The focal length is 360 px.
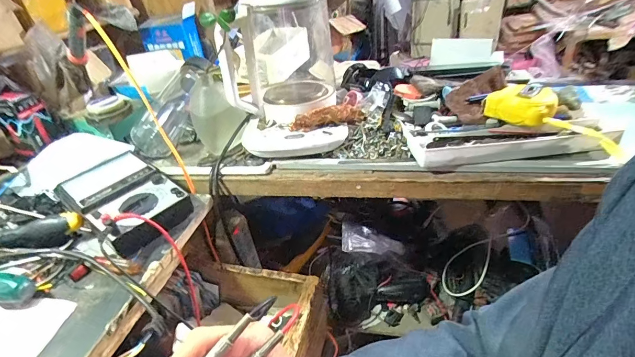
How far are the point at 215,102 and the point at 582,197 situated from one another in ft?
1.768

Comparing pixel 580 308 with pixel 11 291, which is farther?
pixel 11 291

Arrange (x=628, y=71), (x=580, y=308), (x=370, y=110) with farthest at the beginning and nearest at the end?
(x=628, y=71)
(x=370, y=110)
(x=580, y=308)

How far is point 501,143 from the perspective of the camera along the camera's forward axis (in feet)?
1.528

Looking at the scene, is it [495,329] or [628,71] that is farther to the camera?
[628,71]

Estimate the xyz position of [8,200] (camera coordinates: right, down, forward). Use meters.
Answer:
(-0.435, 0.031, 0.502)

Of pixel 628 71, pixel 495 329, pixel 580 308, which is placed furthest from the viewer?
pixel 628 71

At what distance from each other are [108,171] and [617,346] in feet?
1.949

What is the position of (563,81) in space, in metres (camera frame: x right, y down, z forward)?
(1.385, -0.547, 2.012)

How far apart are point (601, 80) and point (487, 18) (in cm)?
85.4

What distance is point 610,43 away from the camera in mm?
1791

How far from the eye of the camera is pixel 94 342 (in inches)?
13.80

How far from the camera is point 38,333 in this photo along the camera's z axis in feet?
1.178

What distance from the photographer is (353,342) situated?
0.737 metres

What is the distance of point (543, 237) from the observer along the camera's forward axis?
688 mm

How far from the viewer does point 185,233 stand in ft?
1.514

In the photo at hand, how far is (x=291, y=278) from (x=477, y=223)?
1.520ft

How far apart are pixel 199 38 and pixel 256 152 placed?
58.9cm

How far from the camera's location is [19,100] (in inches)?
21.72

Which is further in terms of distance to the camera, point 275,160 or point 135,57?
point 135,57

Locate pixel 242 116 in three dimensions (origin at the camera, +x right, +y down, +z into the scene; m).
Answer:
(-0.125, -0.103, 0.600)

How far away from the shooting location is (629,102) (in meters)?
1.742

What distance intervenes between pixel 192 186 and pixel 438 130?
0.373 m
